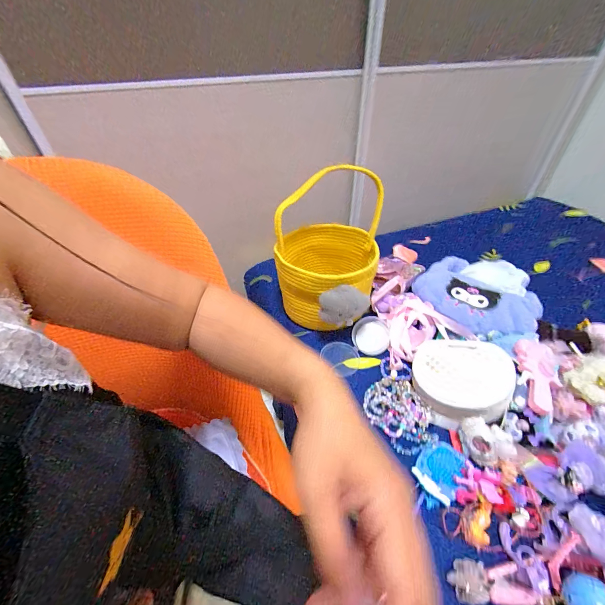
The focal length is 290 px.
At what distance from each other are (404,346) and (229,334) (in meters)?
0.42

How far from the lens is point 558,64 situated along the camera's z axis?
0.74 m

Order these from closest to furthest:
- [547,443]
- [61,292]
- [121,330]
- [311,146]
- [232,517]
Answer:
[61,292] → [121,330] → [232,517] → [547,443] → [311,146]

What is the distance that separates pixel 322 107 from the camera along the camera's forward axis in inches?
32.95

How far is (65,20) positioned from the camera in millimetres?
525

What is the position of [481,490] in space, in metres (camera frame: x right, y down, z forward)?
(0.251, 0.263, 0.403)

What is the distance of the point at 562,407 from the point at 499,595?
0.28 meters

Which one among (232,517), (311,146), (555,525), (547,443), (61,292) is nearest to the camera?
(61,292)

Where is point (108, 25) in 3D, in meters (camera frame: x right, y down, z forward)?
(-0.350, -0.501, 0.519)

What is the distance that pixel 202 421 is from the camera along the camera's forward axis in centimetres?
48.5

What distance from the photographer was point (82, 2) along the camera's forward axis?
1.645 ft

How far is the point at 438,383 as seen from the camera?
49.0 cm

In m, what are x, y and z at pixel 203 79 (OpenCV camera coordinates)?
(-0.207, -0.468, 0.602)

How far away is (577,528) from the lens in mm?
353

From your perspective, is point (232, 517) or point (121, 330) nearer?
point (121, 330)

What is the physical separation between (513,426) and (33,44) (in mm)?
1091

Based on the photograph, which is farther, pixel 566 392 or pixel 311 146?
pixel 311 146

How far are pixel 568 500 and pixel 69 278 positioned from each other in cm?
63.2

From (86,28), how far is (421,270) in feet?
2.77

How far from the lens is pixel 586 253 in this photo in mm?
818

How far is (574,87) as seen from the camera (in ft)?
2.72

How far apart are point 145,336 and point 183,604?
25.9 cm

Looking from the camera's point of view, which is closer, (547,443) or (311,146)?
(547,443)
